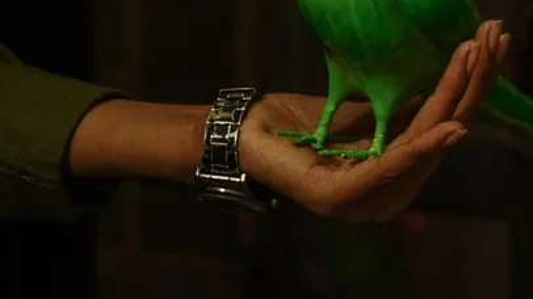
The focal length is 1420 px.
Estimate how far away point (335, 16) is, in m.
0.826
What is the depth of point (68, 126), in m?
0.974
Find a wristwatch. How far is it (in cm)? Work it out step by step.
Location: (226, 161)
Edges: (222, 89), (235, 211)
Apparent size = √((235 - 222)² + (211 - 89)²) = 123 px
Real size ≈ 8.0 cm
Distance = focal length · real size / apparent size = 1420 · 8.0 / 123 = 92.4 cm
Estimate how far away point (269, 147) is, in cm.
88.7
